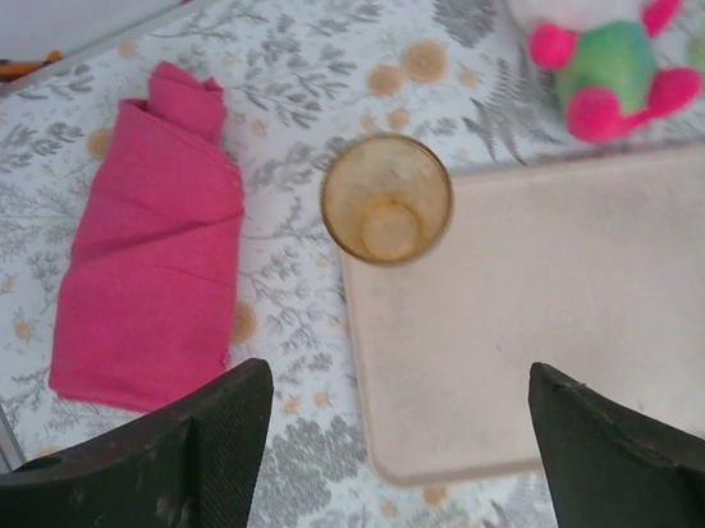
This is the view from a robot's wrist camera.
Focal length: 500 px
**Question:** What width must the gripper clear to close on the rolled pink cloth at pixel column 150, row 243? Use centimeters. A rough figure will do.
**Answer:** Just about 12 centimeters.

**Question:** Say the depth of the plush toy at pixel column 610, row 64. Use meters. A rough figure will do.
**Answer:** Close to 0.39 meters.

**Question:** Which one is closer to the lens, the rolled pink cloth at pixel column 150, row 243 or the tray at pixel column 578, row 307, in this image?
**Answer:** Looks like the rolled pink cloth.

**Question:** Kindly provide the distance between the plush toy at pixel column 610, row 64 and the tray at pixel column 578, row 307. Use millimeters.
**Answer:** They're about 202 millimeters apart.

